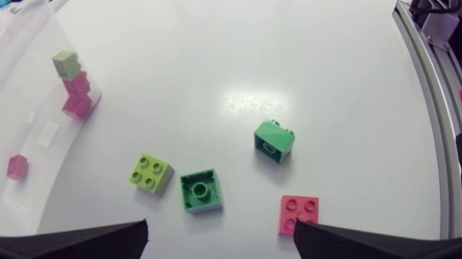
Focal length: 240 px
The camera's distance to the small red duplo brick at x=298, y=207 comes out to 7in.
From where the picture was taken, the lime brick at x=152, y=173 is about 9in away.
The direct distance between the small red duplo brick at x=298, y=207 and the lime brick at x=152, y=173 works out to 5in.
